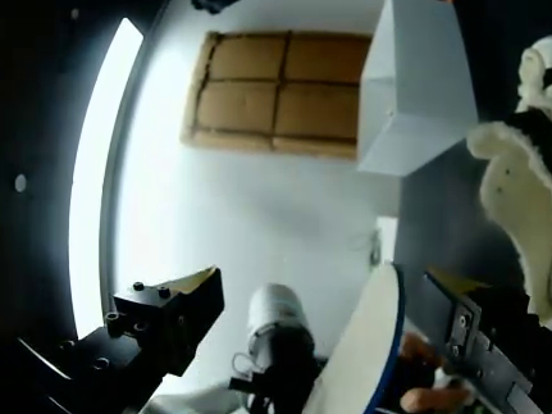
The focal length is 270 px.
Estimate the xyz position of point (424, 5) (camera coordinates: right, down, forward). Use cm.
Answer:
(26.1, -37.0, 34.2)

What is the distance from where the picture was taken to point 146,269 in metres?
1.802

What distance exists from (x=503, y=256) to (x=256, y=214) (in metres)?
1.460

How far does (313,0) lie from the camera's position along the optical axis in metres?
1.576

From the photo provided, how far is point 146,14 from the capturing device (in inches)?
70.73

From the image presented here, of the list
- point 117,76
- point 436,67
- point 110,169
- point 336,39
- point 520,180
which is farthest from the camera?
point 110,169

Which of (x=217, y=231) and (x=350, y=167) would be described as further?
(x=217, y=231)

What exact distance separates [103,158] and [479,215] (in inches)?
80.78

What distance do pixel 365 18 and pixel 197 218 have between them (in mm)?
1800

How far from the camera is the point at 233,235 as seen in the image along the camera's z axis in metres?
1.675

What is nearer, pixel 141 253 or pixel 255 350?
pixel 255 350

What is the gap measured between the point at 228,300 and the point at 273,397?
4.991ft

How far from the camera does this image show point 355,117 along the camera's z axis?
1.404 meters

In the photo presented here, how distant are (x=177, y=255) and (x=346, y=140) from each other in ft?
4.307

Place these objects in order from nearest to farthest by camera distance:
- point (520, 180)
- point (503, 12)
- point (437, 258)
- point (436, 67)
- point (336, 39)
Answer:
point (520, 180) < point (503, 12) < point (436, 67) < point (437, 258) < point (336, 39)

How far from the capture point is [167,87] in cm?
179.7

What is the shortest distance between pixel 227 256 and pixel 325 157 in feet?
2.828

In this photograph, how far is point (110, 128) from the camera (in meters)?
1.651

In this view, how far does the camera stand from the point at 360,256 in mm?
1541

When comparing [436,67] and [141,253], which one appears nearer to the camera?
[436,67]

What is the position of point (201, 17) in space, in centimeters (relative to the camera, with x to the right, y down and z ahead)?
(-68.2, -150.3, 177.3)

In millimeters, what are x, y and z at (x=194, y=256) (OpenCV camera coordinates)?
(-547, 334, 1726)

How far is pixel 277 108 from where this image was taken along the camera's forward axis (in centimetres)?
150.0
